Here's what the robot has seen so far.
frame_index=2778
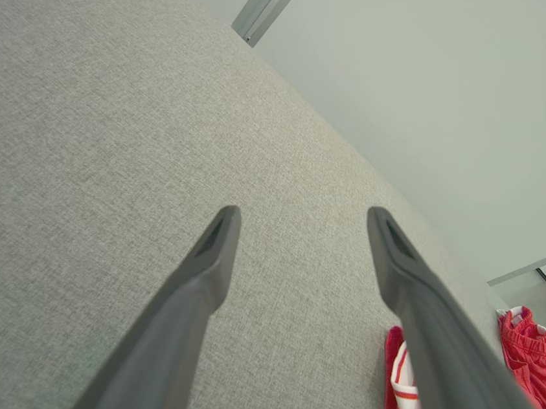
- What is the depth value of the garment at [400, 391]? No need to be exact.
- 20cm
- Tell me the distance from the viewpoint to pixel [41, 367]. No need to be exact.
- 13cm
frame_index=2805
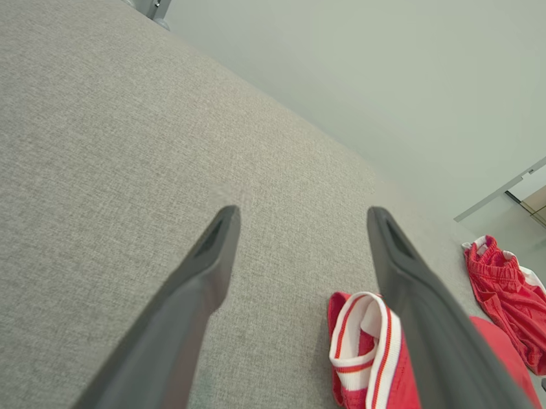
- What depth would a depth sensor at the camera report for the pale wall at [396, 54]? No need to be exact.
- 62cm
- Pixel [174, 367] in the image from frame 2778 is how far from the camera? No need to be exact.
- 6cm
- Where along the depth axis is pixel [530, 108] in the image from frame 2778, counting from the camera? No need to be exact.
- 60cm
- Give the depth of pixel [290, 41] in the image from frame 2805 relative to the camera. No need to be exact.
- 63cm
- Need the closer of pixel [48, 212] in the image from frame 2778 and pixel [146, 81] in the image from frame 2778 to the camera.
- pixel [48, 212] in the image from frame 2778
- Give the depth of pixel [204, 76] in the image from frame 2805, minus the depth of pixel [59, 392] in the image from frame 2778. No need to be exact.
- 20cm
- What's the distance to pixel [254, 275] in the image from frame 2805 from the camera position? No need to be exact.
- 21cm
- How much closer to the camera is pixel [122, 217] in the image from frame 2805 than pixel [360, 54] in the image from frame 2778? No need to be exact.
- 45cm
